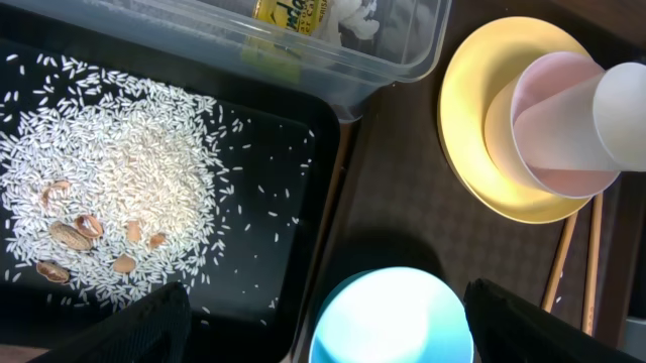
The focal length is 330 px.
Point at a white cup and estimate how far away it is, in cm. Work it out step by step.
Position in the image: (626, 111)
Opposite edges: (579, 84), (579, 169)
Apparent size = 169 - 84 = 85 px
Actual size ≈ 6.3 cm
Depth = focal length * actual size / apparent size = 330 * 6.3 / 85 = 24.5 cm
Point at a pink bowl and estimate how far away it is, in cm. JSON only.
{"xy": [529, 95], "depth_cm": 28.7}
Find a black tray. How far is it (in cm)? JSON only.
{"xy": [292, 151], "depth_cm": 26.0}
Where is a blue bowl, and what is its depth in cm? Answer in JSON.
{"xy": [394, 318], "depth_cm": 26.4}
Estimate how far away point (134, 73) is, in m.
0.24
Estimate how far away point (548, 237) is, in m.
0.31
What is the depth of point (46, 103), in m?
0.23
